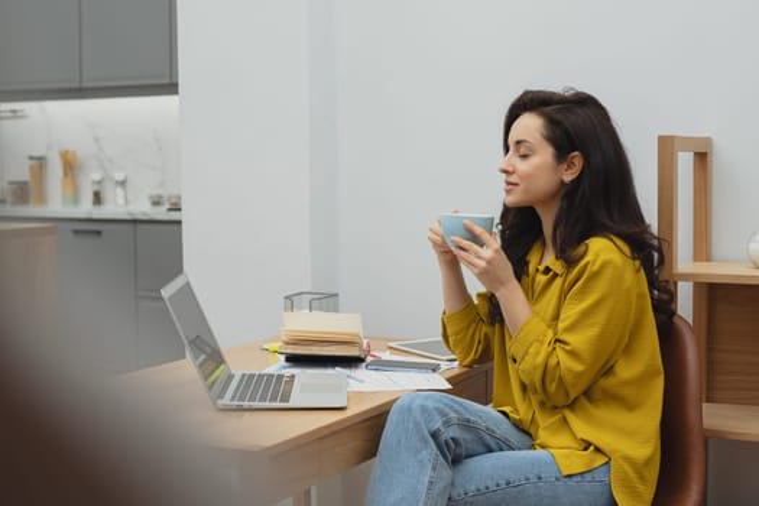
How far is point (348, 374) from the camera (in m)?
1.907
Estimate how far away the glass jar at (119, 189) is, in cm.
425.0
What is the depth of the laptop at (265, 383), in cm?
167.5
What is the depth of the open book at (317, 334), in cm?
196.5
